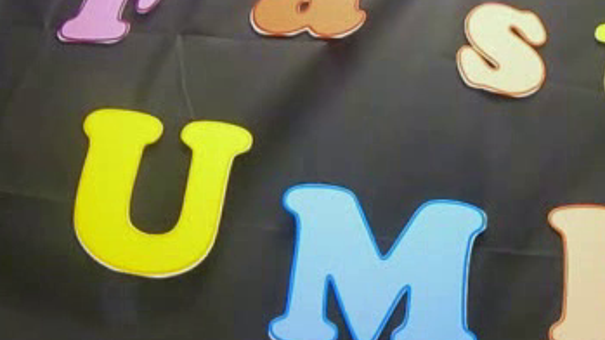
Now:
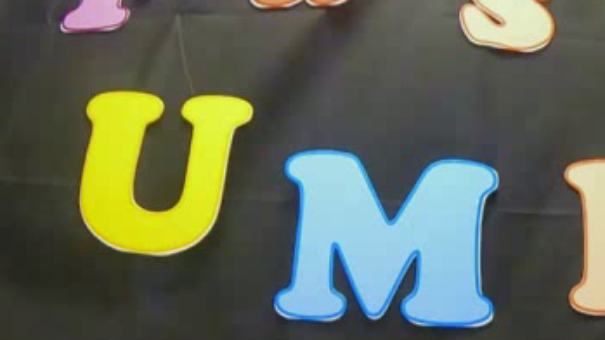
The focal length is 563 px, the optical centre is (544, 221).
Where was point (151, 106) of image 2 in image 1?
[150, 127]
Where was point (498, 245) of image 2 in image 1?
[484, 283]
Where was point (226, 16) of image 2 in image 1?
[227, 40]
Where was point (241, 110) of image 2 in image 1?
[241, 138]
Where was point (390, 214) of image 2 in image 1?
[383, 249]
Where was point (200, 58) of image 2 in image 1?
[200, 81]
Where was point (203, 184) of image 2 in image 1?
[201, 210]
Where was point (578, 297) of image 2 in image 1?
[556, 334]
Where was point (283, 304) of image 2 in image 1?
[276, 331]
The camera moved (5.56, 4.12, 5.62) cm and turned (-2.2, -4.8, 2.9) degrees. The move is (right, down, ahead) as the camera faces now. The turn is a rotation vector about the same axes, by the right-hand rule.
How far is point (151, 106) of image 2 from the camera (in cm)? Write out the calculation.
Same point in image 1: (150, 127)
Lens distortion: too large to triangulate
Estimated depth: about 77.6 cm
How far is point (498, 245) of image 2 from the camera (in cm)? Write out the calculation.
Same point in image 1: (484, 283)
Lens distortion: too large to triangulate
Estimated depth: about 89.5 cm
